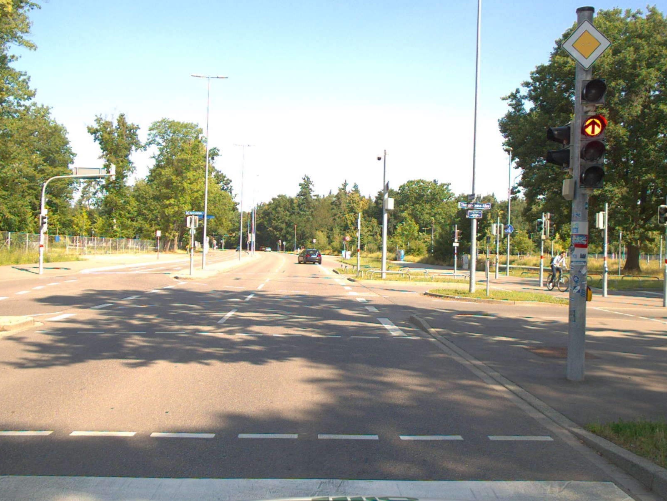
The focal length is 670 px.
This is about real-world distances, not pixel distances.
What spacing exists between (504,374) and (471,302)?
12728 mm

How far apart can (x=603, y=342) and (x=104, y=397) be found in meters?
8.12

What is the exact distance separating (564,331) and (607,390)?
212 inches

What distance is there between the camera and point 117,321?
13.7 m

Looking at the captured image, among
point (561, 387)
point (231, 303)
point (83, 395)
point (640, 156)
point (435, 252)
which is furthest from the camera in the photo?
point (435, 252)

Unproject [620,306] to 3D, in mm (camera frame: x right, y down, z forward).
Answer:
(8984, 1675, 21162)

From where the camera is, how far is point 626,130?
4810 cm

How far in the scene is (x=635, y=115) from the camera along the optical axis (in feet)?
161

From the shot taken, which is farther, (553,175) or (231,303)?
(553,175)

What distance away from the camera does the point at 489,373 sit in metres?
8.50

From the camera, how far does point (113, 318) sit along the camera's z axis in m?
14.0

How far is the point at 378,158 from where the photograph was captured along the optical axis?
33.3 m

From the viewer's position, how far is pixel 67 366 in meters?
8.52

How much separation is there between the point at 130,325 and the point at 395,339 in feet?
17.1

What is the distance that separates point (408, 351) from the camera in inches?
401

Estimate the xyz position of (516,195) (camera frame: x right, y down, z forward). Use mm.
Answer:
(15462, -4412, 57019)

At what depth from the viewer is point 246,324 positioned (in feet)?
43.5

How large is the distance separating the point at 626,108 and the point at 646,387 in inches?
1739

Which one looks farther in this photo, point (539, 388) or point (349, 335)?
point (349, 335)

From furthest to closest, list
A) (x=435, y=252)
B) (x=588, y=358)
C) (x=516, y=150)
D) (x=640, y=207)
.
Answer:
(x=435, y=252) → (x=516, y=150) → (x=640, y=207) → (x=588, y=358)

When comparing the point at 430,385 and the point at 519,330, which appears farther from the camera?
the point at 519,330

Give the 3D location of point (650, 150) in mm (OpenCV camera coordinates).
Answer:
(22500, -6728, 47821)

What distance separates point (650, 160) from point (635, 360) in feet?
142
